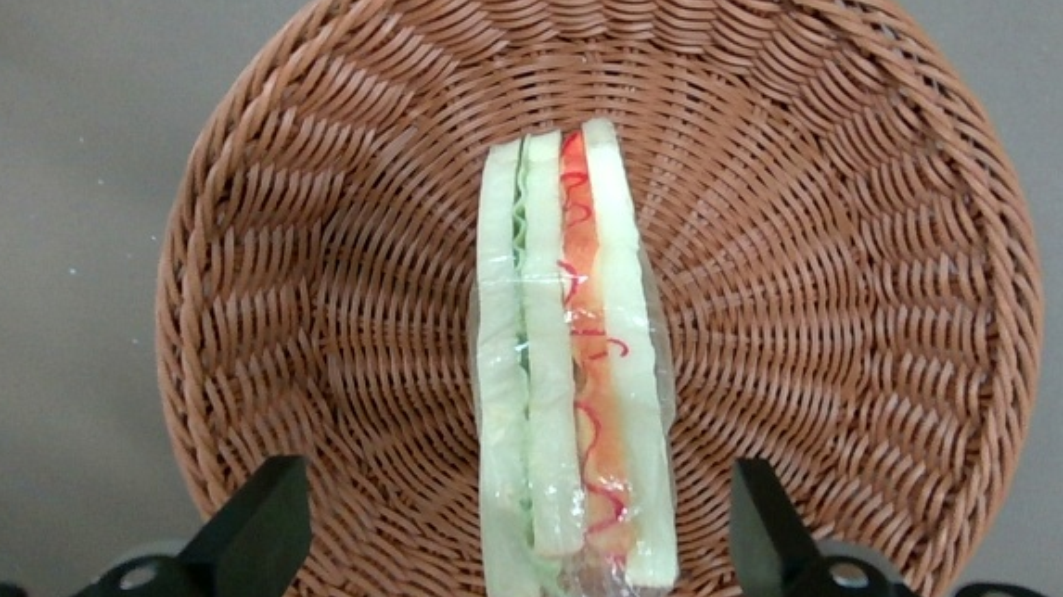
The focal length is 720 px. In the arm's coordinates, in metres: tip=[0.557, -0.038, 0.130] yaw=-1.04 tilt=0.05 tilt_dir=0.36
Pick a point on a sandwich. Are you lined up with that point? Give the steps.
Sandwich: at (570, 397)
Spot straight below the gripper: (529, 434)
Gap right in the picture ≈ 0.010 m
Gap up in the picture ≈ 0.008 m
Picture right, in the arm's axes = (cos(yaw), sin(yaw)) = (cos(-1.04), sin(-1.04)) = (0.506, -0.862)
Picture up, in the arm's axes = (-sin(yaw), cos(yaw)) = (0.862, 0.506)
Move = gap right · picture right + gap up · picture up = 0.010 · (0.506, -0.862) + 0.008 · (0.862, 0.506) = (0.012, -0.005) m
Goal = tip + move = (0.557, -0.038) + (0.012, -0.005) = (0.569, -0.043) m
Length of the move = √(0.012² + (-0.005)²) = 0.013 m
Lined up (within 0.02 m)? 0.013 < 0.02, so yes
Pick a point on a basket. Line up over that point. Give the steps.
Basket: at (870, 267)
Spot straight below the gripper: (529, 434)
Gap right in the picture ≈ 0.127 m
Gap up in the picture ≈ 0.026 m
Picture right, in the arm's axes = (cos(yaw), sin(yaw)) = (cos(-1.04), sin(-1.04)) = (0.506, -0.862)
Picture up, in the arm's axes = (-sin(yaw), cos(yaw)) = (0.862, 0.506)
Move = gap right · picture right + gap up · picture up = 0.127 · (0.506, -0.862) + 0.026 · (0.862, 0.506) = (0.087, -0.096) m
Goal = tip + move = (0.557, -0.038) + (0.087, -0.096) = (0.644, -0.134) m
Length of the move = √(0.087² + (-0.096)²) = 0.130 m
Lined up before the move (within 0.02 m)? 0.130 ≥ 0.02, so no
